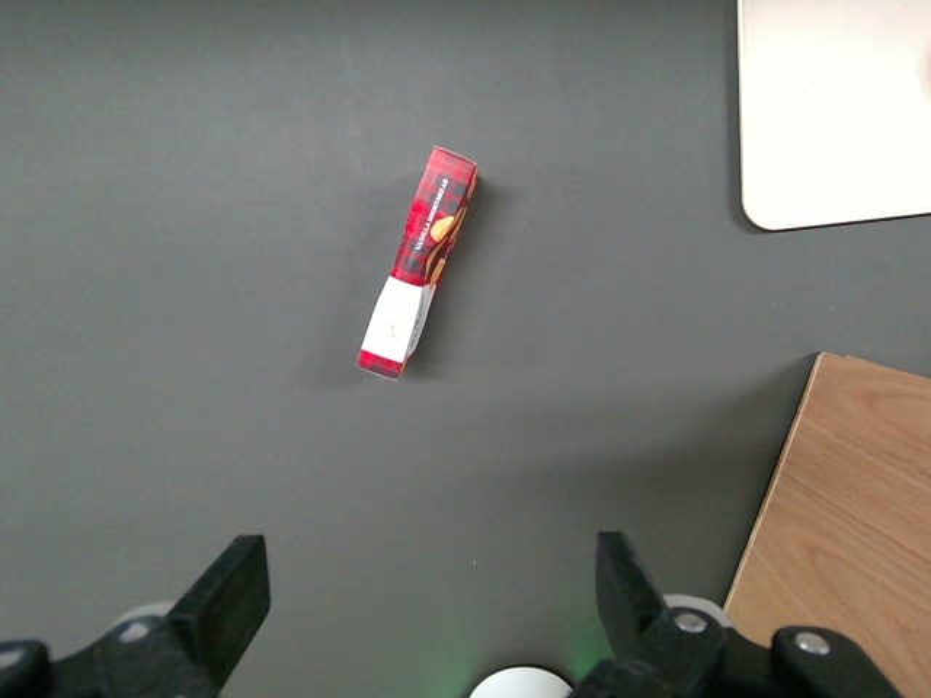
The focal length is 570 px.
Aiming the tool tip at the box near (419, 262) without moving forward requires 3 cm to the left and 8 cm up.
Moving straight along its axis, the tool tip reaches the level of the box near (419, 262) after 35 cm.
